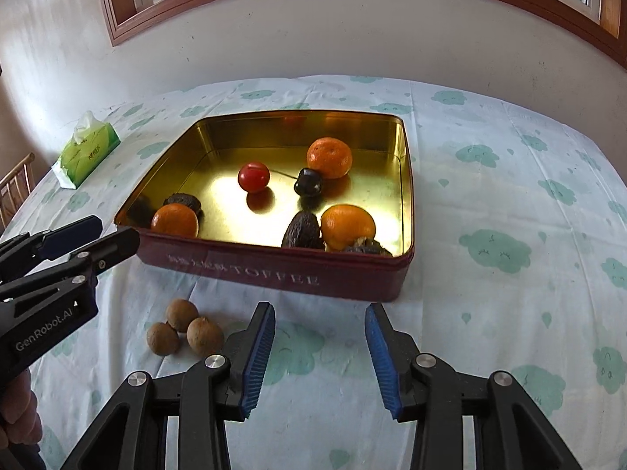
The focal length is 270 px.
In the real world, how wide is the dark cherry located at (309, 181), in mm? I'd say 23 mm.
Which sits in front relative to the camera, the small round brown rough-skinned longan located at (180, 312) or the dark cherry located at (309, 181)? The small round brown rough-skinned longan is closer to the camera.
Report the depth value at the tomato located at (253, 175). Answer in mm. Looks like 236 mm.
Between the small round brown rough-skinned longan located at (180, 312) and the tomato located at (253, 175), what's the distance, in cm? I'd say 13.5 cm.
